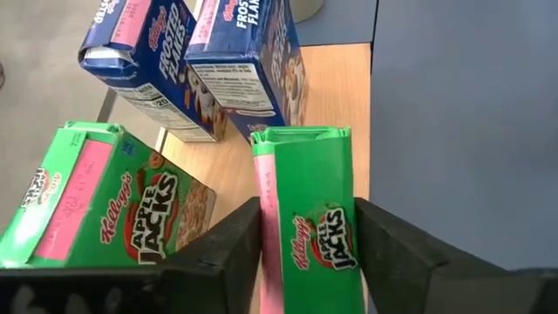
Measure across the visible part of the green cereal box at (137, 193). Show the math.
True size ~ 12.2 cm
Endpoints: (24, 195), (213, 192)
Size in pixels = sqrt((213 - 24)**2 + (195 - 192)**2) = 189 px
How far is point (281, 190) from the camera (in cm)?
8.6
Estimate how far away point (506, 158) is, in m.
0.25
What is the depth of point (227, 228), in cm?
7.6
